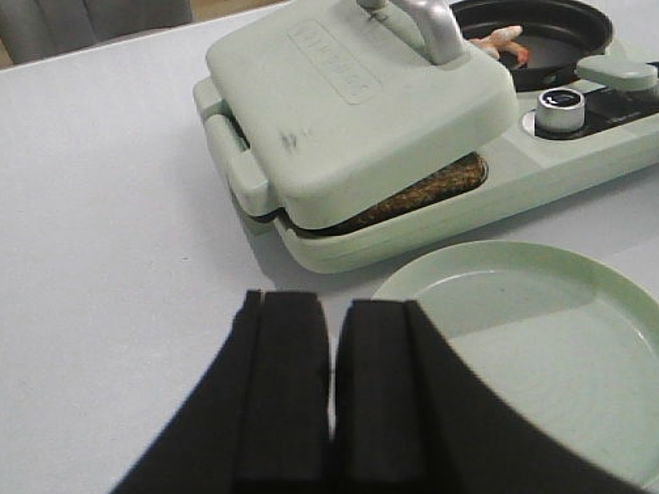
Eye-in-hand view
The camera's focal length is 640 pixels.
Between the spot at (269, 261) and the spot at (550, 325), the one closer to the camera is the spot at (550, 325).
The distance between the lens and the spot at (279, 59) is 49 cm.
The distance from the camera to the spot at (501, 325) is 40 cm.
The spot at (366, 392) is at a depth of 9 cm.
The distance between the camera and the spot at (8, 315) comes out to 47 cm.
